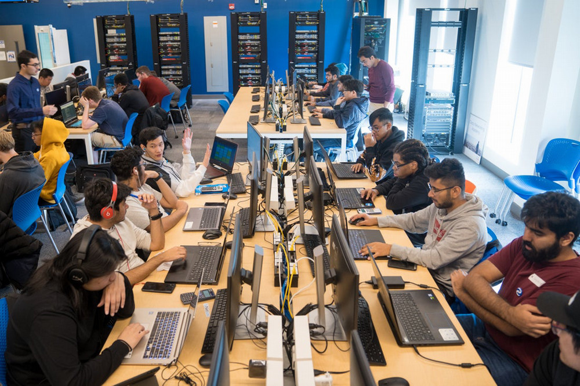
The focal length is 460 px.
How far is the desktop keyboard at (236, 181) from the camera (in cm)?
395.3
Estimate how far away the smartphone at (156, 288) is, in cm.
236.9
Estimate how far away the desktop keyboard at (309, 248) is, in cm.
279.3
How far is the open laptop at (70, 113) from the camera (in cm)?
596.9
